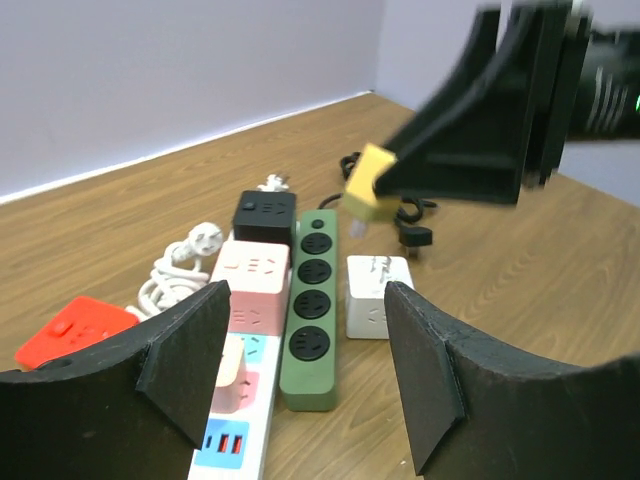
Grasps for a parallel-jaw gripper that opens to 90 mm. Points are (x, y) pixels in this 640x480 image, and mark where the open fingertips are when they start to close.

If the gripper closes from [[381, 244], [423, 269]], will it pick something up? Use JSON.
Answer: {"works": false, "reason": "slips"}

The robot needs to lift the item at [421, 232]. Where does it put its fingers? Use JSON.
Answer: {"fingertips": [[387, 241], [436, 253]]}

